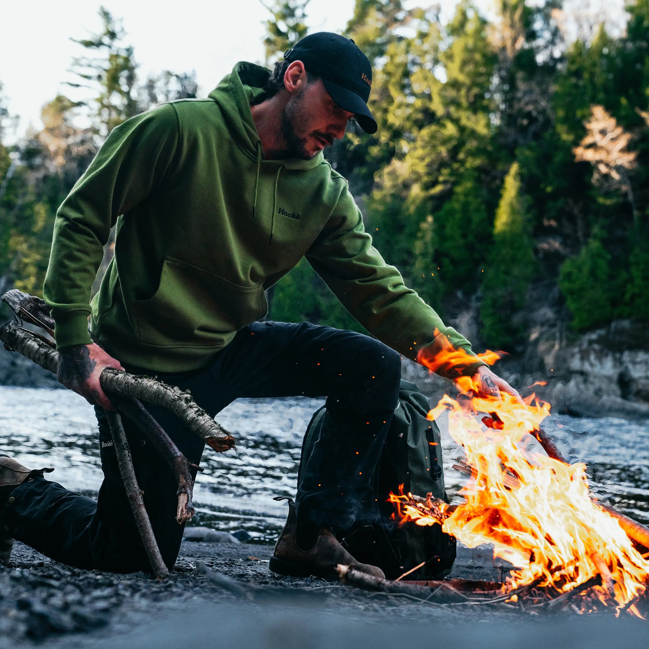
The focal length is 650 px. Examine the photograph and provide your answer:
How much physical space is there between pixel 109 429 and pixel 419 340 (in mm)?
1489

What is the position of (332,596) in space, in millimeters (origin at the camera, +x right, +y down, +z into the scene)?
(26, 932, 2230)

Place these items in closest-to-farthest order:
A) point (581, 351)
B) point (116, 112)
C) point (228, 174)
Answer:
point (228, 174) < point (581, 351) < point (116, 112)

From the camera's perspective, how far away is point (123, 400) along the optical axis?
2.57 m

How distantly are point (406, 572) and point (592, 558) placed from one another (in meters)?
0.98

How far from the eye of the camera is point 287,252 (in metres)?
3.15

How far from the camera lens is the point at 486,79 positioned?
34.1 metres

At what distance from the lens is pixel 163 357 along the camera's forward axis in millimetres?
2910

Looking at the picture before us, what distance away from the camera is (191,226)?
2838 mm

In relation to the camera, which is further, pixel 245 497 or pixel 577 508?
pixel 245 497

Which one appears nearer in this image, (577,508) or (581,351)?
(577,508)

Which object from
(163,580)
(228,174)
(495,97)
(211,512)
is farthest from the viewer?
(495,97)

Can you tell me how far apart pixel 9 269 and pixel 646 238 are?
121 ft

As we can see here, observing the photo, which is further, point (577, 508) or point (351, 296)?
point (351, 296)

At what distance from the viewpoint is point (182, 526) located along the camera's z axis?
2680 millimetres

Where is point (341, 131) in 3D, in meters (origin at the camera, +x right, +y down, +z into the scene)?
(0.08, -0.90, 3.05)

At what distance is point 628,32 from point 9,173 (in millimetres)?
40887

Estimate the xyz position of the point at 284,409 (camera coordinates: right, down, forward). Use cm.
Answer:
(-97, 207, 1578)

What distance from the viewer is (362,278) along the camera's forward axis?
3.34 metres

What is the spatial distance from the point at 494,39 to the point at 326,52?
117 feet

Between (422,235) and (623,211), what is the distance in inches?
364

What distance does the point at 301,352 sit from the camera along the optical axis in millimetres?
3102

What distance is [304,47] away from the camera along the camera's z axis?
298 cm
